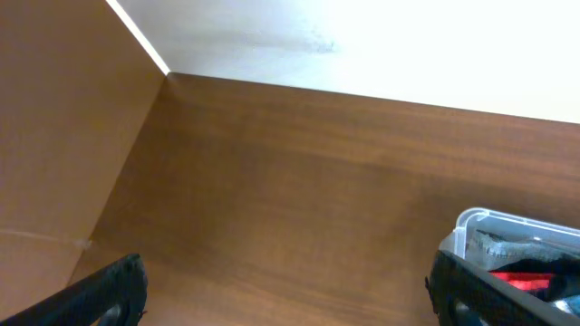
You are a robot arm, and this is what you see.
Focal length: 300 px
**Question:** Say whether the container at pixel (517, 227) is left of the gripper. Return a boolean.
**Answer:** false

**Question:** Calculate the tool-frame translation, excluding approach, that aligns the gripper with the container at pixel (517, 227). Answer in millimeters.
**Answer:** right 292 mm and down 168 mm

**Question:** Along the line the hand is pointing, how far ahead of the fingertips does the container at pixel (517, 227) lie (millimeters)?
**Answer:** 233 mm

